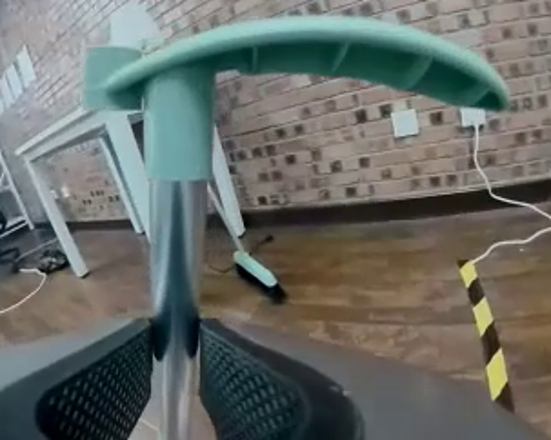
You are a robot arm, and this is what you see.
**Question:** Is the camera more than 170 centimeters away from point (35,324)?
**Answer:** no

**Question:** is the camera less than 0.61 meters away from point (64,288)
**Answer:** no

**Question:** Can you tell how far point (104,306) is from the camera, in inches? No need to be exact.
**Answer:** That's 38 inches.

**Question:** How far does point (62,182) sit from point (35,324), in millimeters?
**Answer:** About 1401 millimeters.

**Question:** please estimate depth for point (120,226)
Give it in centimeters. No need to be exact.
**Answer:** Its depth is about 173 centimeters.

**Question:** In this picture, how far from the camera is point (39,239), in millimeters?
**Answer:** 1922 millimeters from the camera.

